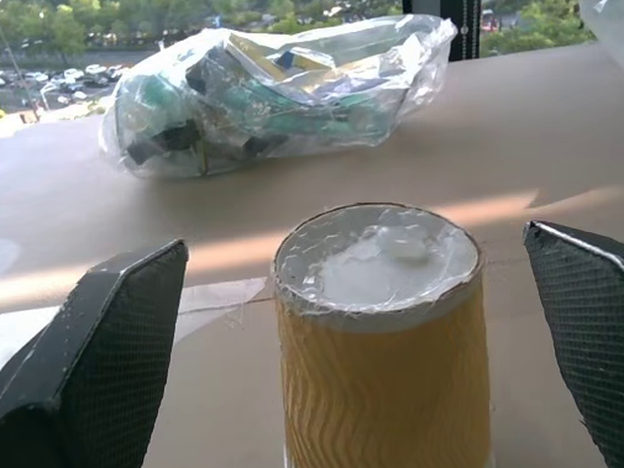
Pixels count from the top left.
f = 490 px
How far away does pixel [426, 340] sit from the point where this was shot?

about 11.0 cm

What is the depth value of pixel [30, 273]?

about 30.5 cm

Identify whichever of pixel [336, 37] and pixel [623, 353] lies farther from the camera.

pixel [336, 37]

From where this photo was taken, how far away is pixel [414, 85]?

about 37.5 cm

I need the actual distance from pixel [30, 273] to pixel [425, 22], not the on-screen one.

about 37.7 cm

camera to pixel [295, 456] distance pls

about 14.3 cm

